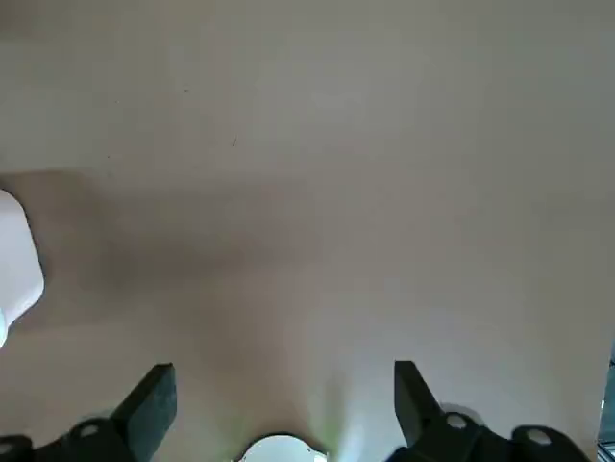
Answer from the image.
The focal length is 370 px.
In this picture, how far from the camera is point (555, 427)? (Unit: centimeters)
Looks like 75.6cm.
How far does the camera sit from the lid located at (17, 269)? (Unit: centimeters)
Roughly 53.0cm from the viewpoint.
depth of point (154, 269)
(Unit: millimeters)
Somewhere near 617mm.
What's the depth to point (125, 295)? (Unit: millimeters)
624mm or so.
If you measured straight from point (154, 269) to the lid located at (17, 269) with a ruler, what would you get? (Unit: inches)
It comes to 7.2in.
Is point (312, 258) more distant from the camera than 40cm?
Yes
